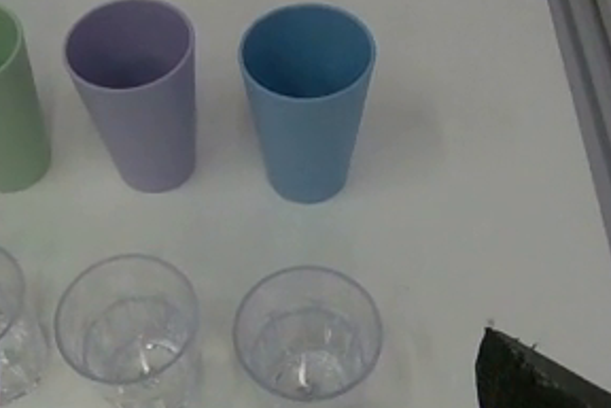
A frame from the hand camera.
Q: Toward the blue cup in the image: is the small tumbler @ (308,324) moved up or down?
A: up
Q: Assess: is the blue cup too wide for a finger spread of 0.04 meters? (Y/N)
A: Y
